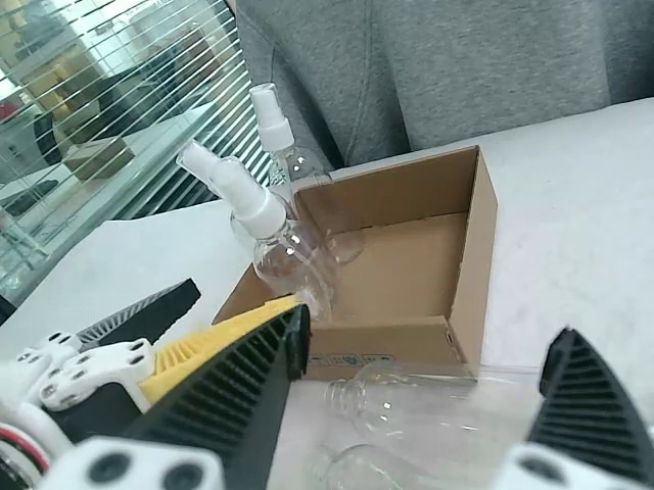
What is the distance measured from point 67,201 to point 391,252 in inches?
28.89

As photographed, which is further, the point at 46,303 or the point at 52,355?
the point at 46,303

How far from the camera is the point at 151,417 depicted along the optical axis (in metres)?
0.085

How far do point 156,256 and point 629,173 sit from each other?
1.558 ft

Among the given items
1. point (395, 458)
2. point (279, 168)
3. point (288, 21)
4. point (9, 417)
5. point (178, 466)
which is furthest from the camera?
point (288, 21)

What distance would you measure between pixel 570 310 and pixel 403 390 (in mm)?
98

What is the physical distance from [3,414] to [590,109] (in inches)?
16.52

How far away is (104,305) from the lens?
506mm

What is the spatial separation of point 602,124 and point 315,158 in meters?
0.222

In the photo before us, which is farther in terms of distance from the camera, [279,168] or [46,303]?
[46,303]

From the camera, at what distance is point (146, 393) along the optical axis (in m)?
0.161

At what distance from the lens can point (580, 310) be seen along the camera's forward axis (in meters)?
0.242

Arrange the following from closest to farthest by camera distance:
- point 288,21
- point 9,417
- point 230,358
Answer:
point 230,358 → point 9,417 → point 288,21

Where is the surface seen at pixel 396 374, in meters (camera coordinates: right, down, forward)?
(0.033, 0.071, 0.252)

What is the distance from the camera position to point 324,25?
43.4 centimetres

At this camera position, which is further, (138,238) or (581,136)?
(138,238)

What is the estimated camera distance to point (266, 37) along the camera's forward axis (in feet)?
1.602

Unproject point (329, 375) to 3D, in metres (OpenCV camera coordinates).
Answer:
(-0.004, 0.077, 0.274)

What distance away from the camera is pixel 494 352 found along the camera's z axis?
0.246 meters

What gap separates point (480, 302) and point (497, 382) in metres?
0.047

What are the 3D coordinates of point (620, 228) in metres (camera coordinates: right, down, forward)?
(0.167, -0.010, 0.272)

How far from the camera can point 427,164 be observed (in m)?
0.322

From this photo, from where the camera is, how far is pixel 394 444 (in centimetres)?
23.2
